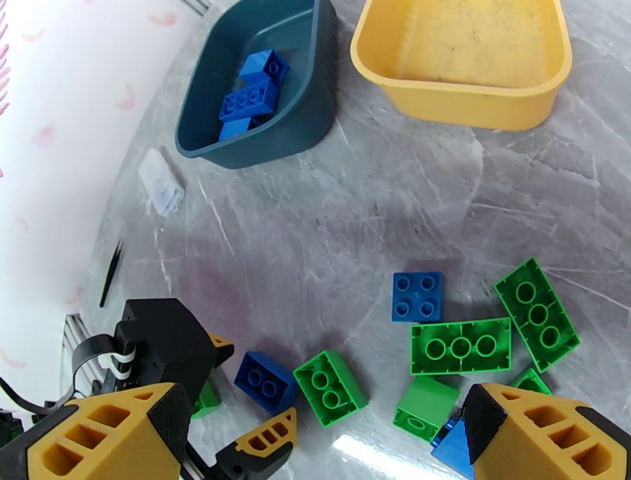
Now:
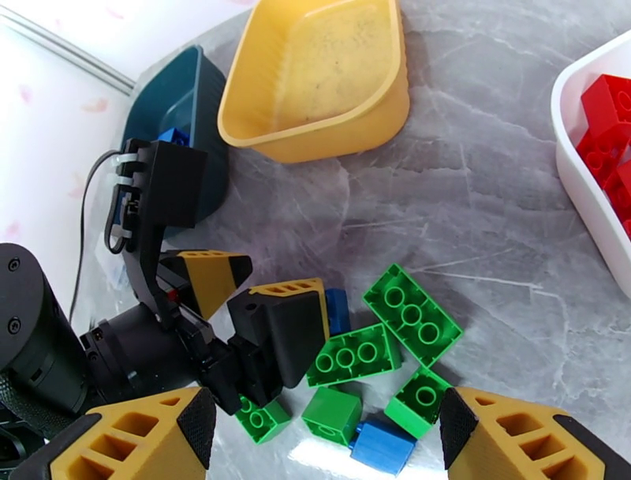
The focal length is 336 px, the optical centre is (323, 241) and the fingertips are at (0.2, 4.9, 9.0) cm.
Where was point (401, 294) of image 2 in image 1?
[533, 291]
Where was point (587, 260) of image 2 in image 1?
out of view
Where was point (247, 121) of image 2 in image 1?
[375, 59]
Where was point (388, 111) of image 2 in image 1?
[542, 102]
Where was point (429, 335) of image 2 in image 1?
[549, 338]
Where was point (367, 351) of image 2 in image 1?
[486, 344]
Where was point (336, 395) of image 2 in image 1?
[437, 387]
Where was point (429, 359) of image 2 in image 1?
[545, 364]
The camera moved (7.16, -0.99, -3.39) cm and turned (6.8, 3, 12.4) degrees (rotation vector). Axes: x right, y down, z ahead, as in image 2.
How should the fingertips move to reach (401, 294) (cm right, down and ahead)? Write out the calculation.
Match in image 1: (533, 291)
Lens distortion: too large to triangulate
Estimated depth ~ 20.6 cm
Right of the camera = (x - centre x) * depth / focal length = (401 - 323) * 20.6 / 336 = 4.8 cm
Down from the camera = (y - centre y) * depth / focal length = (294 - 241) * 20.6 / 336 = 3.2 cm
Offset = (right, down, depth) - fingertips = (4.8, 3.2, 20.6) - (0.2, 4.9, 9.0) = (4.6, -1.7, 11.6) cm
Is that point where the fingertips would close? no
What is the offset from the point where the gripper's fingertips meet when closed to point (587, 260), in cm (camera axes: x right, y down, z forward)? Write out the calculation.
Match in image 1: out of view, so can't triangulate
Estimated depth ~ 16.3 cm
Right of the camera ~ 17.2 cm
Down from the camera ~ 1.2 cm
Offset = (right, down, depth) - fingertips = (17.2, 1.2, 16.3) - (0.2, 4.9, 9.0) = (17.0, -3.7, 7.3) cm
Is that point where the fingertips would close? no
